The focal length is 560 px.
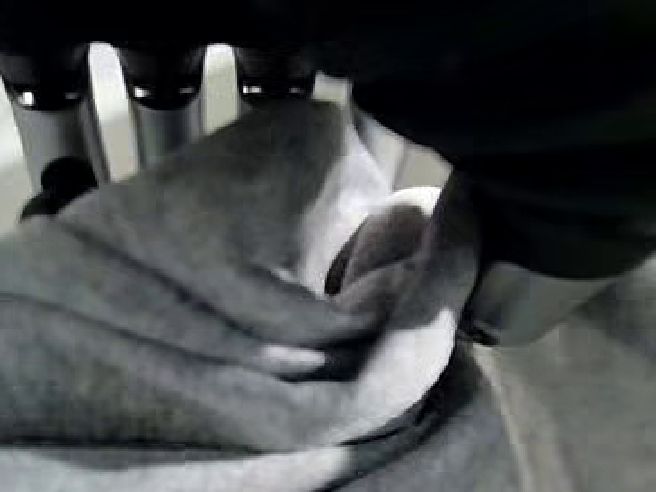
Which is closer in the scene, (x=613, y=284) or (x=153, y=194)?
(x=153, y=194)

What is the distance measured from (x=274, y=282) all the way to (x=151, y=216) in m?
0.018

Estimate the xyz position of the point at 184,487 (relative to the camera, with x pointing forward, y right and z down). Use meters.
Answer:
(0.065, -0.018, 0.030)

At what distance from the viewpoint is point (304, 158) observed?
0.086 metres

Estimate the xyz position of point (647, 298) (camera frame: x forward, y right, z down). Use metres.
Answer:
(0.091, 0.047, 0.009)

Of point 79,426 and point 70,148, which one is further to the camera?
point 70,148

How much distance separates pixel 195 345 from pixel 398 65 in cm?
4.1

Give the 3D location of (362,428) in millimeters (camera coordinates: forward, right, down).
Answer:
(77, 5, 25)

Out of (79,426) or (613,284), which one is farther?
(613,284)

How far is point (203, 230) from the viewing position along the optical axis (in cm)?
7.4

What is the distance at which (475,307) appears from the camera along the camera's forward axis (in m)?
0.093

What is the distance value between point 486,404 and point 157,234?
5.5 cm

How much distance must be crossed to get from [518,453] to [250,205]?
0.053 meters

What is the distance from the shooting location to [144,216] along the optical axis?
0.236 feet

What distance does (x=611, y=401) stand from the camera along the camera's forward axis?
3.53 inches

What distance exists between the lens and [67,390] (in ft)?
0.217

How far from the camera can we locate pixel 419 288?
82 millimetres

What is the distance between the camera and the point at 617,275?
83 millimetres

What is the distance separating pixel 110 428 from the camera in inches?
2.74

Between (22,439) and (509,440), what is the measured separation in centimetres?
6.9

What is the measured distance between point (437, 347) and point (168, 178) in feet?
0.147
